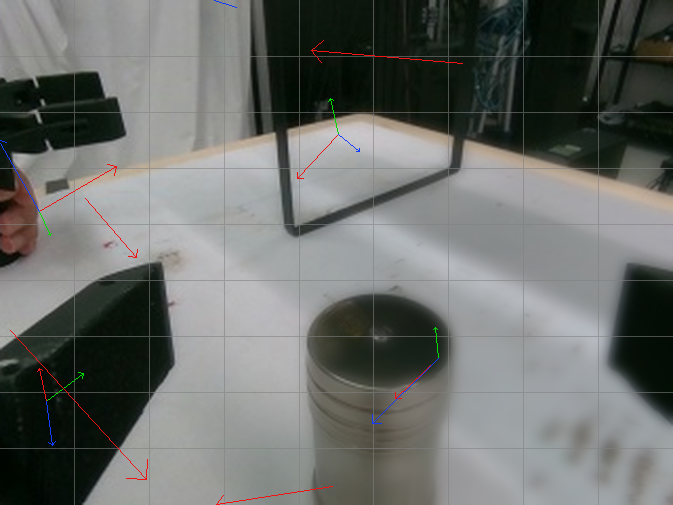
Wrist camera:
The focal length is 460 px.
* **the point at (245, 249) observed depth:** 32.4 centimeters
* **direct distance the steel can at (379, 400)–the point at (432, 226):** 25.3 centimeters
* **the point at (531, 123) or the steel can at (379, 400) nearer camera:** The steel can at (379, 400)
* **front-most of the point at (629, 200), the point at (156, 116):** The point at (629, 200)
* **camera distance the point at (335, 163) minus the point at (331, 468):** 33.8 centimeters
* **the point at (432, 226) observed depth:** 35.2 centimeters
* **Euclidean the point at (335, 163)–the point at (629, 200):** 27.3 centimeters
